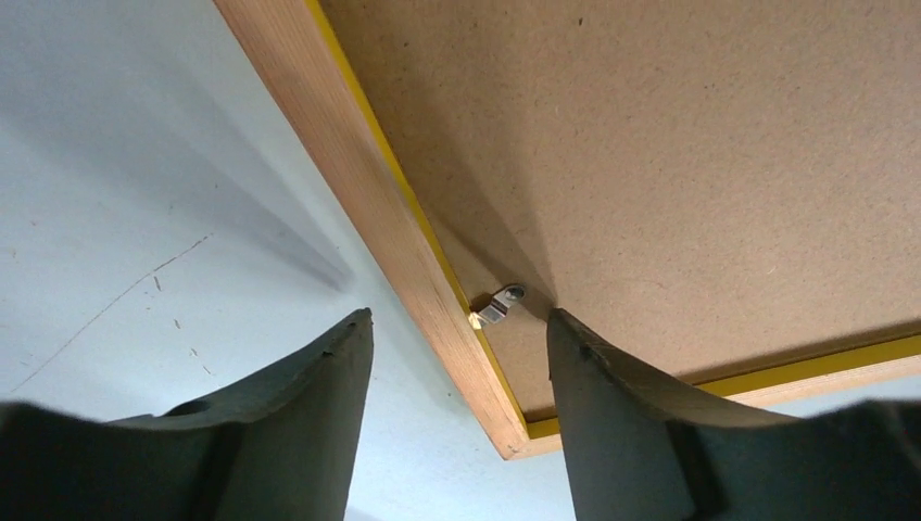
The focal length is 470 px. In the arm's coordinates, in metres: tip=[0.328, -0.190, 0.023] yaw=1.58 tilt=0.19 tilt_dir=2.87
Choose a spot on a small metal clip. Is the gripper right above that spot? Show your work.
Small metal clip: pixel (506, 297)
Spot straight below the gripper: (458, 320)
Error right in the image ≈ 0.015 m
Error up in the image ≈ 0.006 m
Image right, in the arm's axes = (cos(yaw), sin(yaw)) = (cos(1.58), sin(1.58)) = (-0.009, 1.000)
Image up, in the arm's axes = (-sin(yaw), cos(yaw)) = (-1.000, -0.009)
Move = error right * image right + error up * image up = 0.015 * (-0.009, 1.000) + 0.006 * (-1.000, -0.009) = (-0.006, 0.015) m
Target = tip + move = (0.328, -0.190) + (-0.006, 0.015) = (0.322, -0.175) m
Length of the move = sqrt((-0.006)^2 + 0.015^2) = 0.016 m
Lined up (within 0.02 m)? 0.016 < 0.02, so yes
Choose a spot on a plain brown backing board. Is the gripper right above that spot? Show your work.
Plain brown backing board: pixel (657, 151)
Spot straight below the gripper: (458, 320)
Error right in the image ≈ 0.051 m
Error up in the image ≈ 0.057 m
Image right, in the arm's axes = (cos(yaw), sin(yaw)) = (cos(1.58), sin(1.58)) = (-0.009, 1.000)
Image up, in the arm's axes = (-sin(yaw), cos(yaw)) = (-1.000, -0.009)
Move = error right * image right + error up * image up = 0.051 * (-0.009, 1.000) + 0.057 * (-1.000, -0.009) = (-0.057, 0.050) m
Target = tip + move = (0.328, -0.190) + (-0.057, 0.050) = (0.271, -0.140) m
Length of the move = sqrt((-0.057)^2 + 0.050^2) = 0.076 m
Lined up (within 0.02 m)? 0.076 >= 0.02, so no
